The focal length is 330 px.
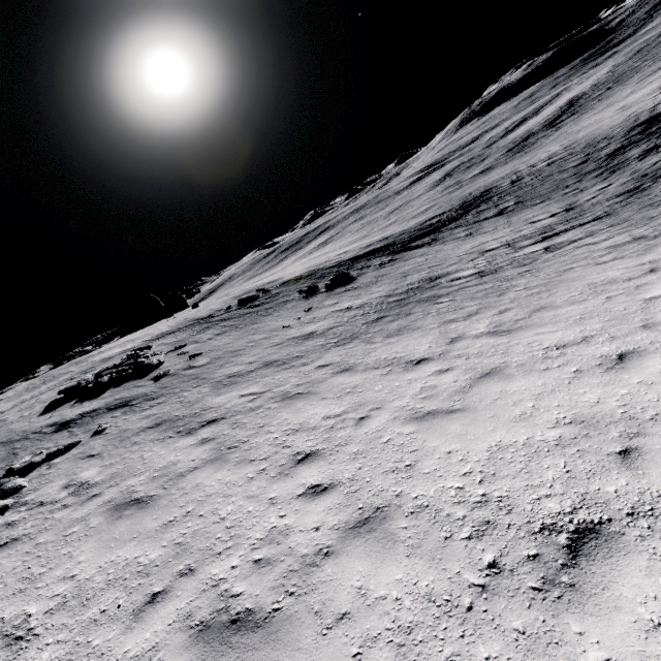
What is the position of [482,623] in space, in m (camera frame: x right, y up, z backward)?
(1.26, -2.43, -2.74)

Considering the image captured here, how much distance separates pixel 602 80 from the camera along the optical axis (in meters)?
52.0

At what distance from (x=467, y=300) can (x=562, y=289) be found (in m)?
3.23

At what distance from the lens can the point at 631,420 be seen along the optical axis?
14.2 feet

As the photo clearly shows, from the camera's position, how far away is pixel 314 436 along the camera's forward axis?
6.77 metres

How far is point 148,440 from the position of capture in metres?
9.16

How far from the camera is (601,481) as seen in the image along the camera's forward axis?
3.63 metres

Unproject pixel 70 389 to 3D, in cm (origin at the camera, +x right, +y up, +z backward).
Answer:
(-1276, -292, -1623)

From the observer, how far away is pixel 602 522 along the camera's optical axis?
3.21 m

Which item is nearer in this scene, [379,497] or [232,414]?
[379,497]

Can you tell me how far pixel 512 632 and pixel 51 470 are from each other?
11.3 m

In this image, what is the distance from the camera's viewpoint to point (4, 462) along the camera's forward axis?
35.2 ft

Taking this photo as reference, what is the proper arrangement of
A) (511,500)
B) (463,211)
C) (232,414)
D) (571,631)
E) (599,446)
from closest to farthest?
(571,631) < (511,500) < (599,446) < (232,414) < (463,211)

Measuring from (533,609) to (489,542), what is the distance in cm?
68

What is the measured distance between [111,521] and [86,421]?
8.09 metres

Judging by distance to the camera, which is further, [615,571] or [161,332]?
[161,332]

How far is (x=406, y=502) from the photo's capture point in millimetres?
4273

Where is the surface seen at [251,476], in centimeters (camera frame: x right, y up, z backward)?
(-145, -267, -605)

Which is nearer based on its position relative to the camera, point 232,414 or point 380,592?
point 380,592

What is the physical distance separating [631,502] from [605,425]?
1385 millimetres

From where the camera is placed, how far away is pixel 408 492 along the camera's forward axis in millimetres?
4438

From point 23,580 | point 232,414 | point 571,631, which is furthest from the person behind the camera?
point 232,414

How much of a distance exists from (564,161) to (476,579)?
1476 inches
